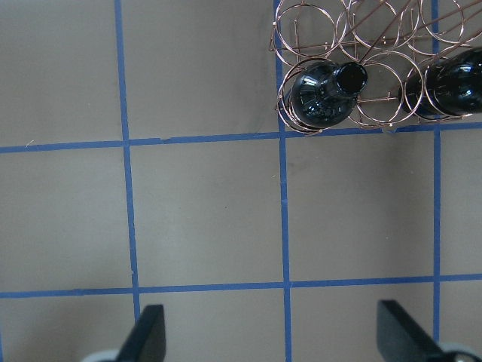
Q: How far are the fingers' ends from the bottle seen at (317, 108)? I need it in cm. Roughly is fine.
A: 25 cm.
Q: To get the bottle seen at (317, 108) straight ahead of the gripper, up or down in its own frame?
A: Up.
